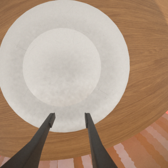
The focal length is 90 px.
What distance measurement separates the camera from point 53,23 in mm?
125

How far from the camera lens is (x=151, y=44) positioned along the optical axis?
0.18m

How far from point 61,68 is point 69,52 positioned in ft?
0.11

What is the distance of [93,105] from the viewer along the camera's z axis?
17.4cm

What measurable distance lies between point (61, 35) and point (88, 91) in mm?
120

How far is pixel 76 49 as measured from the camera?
0.485 ft

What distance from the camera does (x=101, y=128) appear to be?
0.682ft

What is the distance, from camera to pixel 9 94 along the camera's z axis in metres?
0.13

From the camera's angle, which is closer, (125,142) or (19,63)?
(19,63)

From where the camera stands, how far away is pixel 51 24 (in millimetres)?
125

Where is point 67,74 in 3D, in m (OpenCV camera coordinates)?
(-0.030, -0.017, 0.156)

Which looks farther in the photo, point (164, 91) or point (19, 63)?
point (164, 91)

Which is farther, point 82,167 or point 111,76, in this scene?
point 82,167

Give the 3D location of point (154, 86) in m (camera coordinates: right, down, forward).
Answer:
(0.222, 0.008, 0.214)

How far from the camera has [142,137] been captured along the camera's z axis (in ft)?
1.33

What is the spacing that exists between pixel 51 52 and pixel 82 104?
11.5 cm

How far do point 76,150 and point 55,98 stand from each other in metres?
0.19
